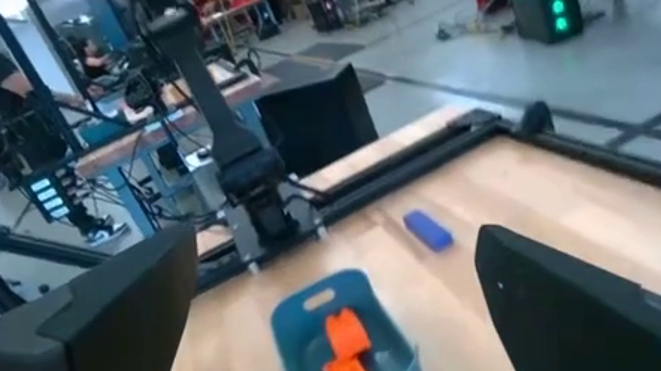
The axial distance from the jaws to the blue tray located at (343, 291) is 0.311 m.
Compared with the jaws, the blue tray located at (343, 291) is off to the right.
